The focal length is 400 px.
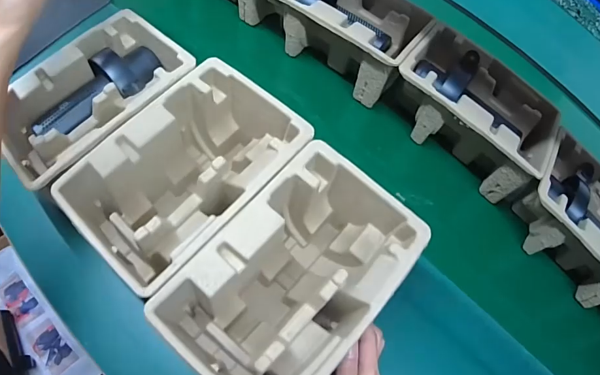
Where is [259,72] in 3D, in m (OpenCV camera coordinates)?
(-0.059, -0.172, 0.582)

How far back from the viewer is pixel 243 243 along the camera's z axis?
1.073 feet

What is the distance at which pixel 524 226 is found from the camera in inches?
20.02

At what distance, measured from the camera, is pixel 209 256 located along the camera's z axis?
0.317 meters

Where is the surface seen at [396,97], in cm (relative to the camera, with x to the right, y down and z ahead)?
(14.5, -13.0, 57.1)

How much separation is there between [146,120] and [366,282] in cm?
25.4

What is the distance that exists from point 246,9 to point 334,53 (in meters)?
0.154

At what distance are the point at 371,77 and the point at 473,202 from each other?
8.86 inches

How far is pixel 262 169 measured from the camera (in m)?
0.360

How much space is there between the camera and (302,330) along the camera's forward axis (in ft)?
1.094

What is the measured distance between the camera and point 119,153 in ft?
1.144

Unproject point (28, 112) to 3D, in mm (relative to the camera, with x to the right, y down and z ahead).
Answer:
(-330, -88, 403)

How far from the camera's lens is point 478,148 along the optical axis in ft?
1.652

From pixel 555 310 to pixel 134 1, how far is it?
876 millimetres

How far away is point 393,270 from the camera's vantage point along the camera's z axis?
33.8 cm

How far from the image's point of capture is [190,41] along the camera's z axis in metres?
0.612
